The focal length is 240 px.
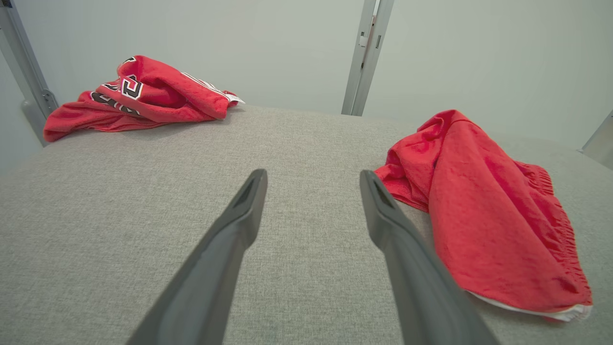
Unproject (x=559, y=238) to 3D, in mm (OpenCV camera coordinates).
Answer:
(218, 57, 192)

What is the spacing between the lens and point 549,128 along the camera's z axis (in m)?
0.834

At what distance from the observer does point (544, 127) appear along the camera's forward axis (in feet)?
2.728

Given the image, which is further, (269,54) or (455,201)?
(269,54)

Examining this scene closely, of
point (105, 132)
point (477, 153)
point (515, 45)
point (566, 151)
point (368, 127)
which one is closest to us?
point (477, 153)

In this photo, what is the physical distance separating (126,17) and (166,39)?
0.114 meters

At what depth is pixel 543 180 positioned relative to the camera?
0.236 metres

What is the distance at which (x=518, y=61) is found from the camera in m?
0.694

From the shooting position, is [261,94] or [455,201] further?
[261,94]

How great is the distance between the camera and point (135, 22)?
2.023 ft

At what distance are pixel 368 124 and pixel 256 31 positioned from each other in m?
0.450

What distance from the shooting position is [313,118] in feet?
1.436

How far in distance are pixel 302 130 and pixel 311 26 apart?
0.429 metres

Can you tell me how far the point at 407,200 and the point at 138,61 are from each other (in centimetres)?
40.1

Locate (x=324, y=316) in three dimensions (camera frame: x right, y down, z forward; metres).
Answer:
(0.014, 0.107, 0.175)

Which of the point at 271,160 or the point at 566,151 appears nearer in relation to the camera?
the point at 271,160

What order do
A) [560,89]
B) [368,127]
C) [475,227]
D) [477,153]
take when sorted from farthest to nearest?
[560,89]
[368,127]
[477,153]
[475,227]

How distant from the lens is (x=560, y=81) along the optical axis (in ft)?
2.398

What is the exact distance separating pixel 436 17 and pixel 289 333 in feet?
2.649

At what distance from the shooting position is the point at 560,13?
61.3 cm

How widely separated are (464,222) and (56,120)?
51.6 cm

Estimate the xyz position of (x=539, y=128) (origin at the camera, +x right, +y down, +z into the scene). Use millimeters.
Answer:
(869, -162, 833)

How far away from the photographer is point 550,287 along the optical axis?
0.550ft
